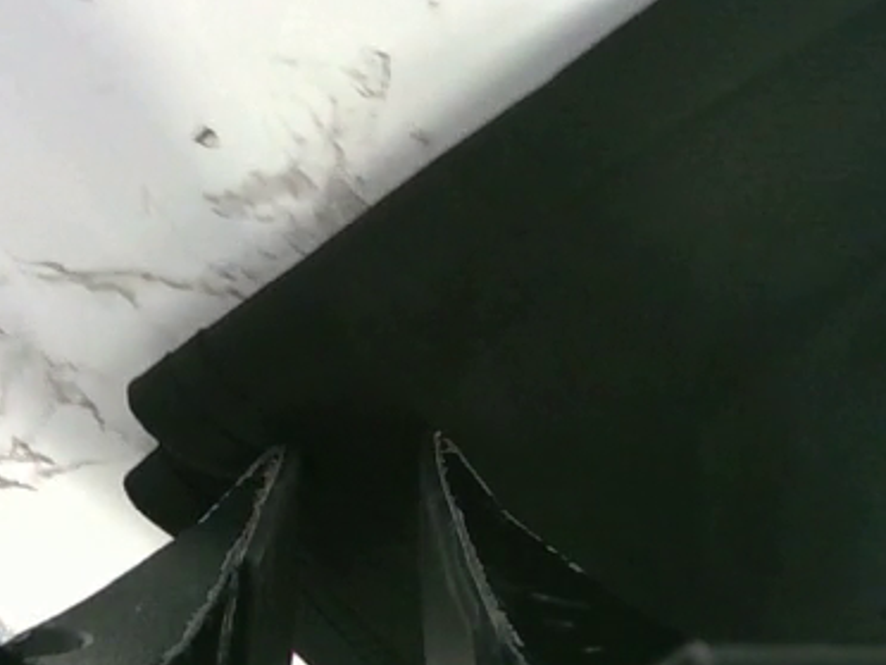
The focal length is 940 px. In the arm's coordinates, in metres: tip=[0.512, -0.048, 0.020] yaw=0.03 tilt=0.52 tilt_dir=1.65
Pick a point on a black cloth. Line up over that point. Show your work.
Black cloth: pixel (751, 308)
Where the gripper would land: (356, 452)
Gap right in the image ≈ 0.061 m
Gap up in the image ≈ 0.024 m
Image right, in the arm's axes = (cos(yaw), sin(yaw)) = (cos(0.03), sin(0.03)) = (1.000, 0.030)
Image up, in the arm's axes = (-sin(yaw), cos(yaw)) = (-0.030, 1.000)
Move = gap right × image right + gap up × image up = 0.061 × (1.000, 0.030) + 0.024 × (-0.030, 1.000) = (0.060, 0.026) m
Target = tip + move = (0.512, -0.048) + (0.060, 0.026) = (0.572, -0.022) m
Distance to move = √(0.060² + 0.026²) = 0.065 m
Lined up to begin with (within 0.02 m)? 0.065 ≥ 0.02, so no
